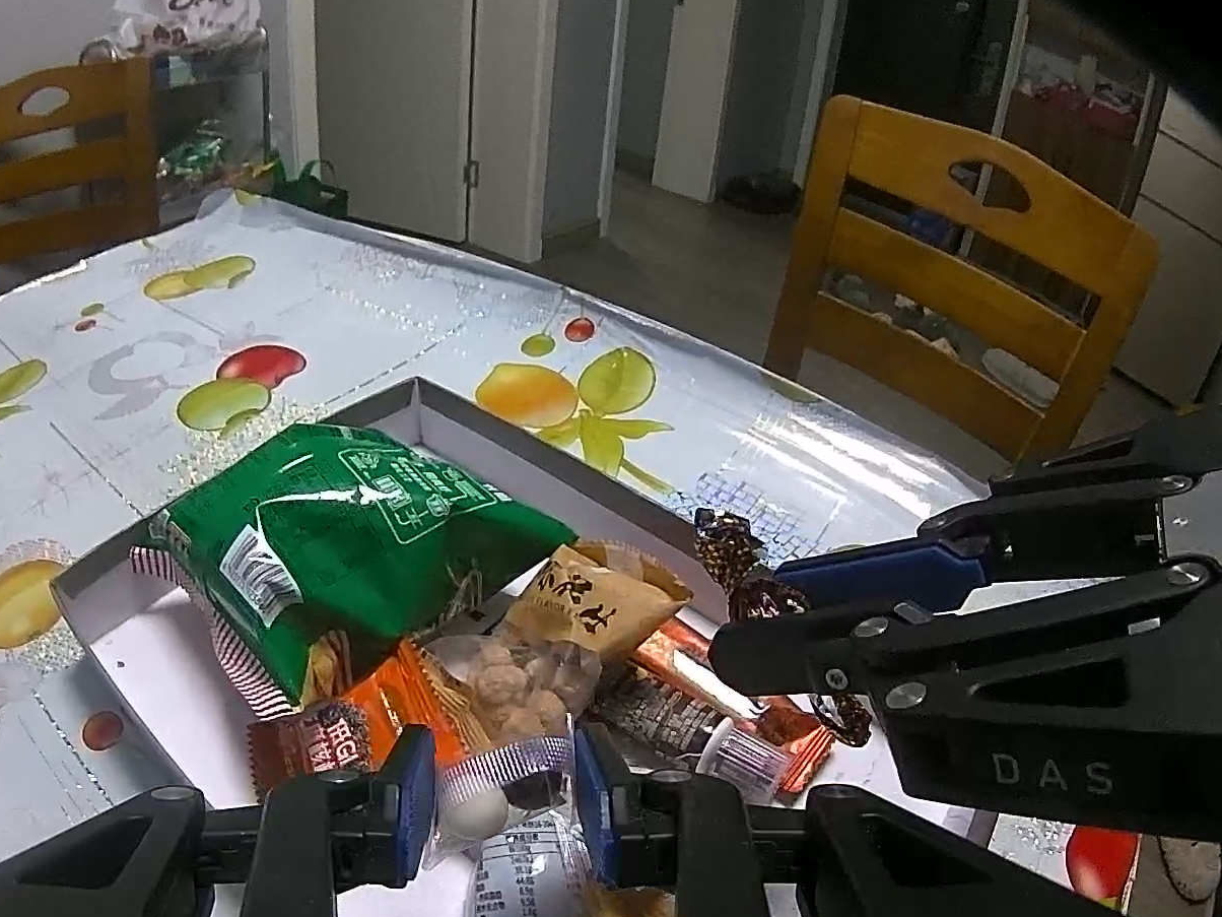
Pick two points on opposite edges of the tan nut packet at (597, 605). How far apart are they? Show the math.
Real span ~ 4.0 cm
Opposite edges: (543, 564), (643, 639)
Apparent span = sqrt((643 - 543)**2 + (639 - 564)**2) = 125 px
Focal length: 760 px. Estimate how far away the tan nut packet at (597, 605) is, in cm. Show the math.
Depth = focal length * real span / apparent span = 760 * 4.0 / 125 = 24.3 cm
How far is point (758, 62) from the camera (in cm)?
290.6
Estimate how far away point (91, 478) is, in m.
0.355
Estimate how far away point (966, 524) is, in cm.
15.3
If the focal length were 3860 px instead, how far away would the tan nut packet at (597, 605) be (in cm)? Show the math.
Depth = focal length * real span / apparent span = 3860 * 4.0 / 125 = 123.5 cm
